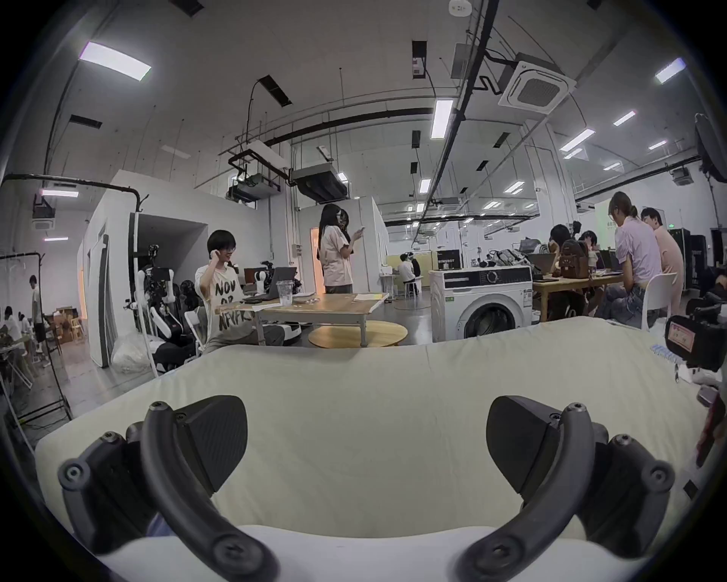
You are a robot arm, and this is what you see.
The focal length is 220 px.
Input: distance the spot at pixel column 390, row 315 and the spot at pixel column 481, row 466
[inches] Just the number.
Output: 159.3
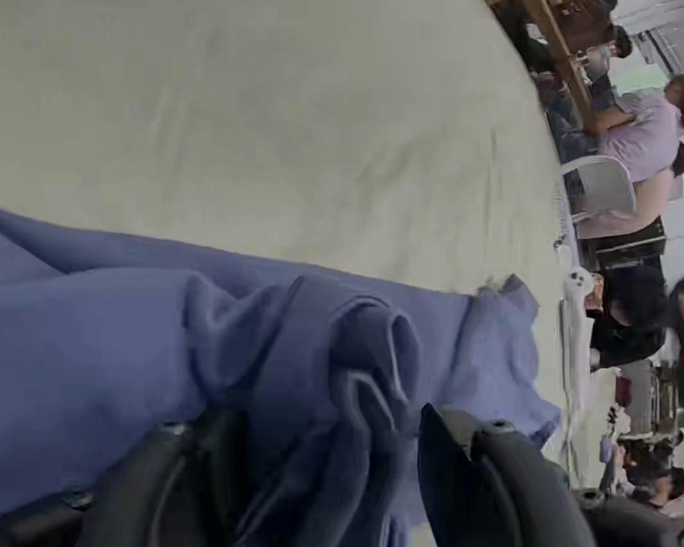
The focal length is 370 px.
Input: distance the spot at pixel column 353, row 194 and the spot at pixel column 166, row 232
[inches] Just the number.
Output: 4.4
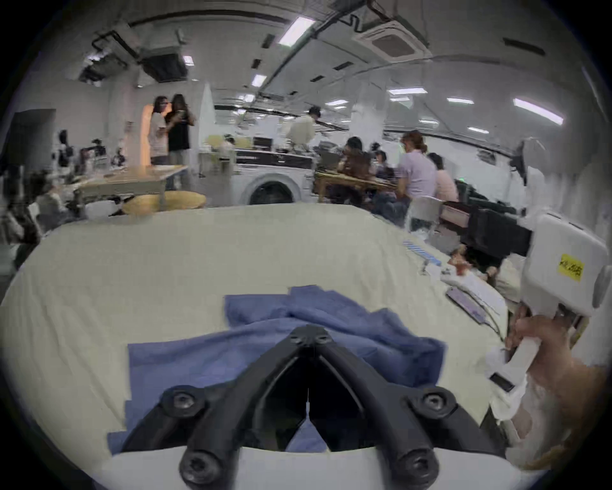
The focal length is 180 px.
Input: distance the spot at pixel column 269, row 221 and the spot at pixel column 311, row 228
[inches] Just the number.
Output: 6.8
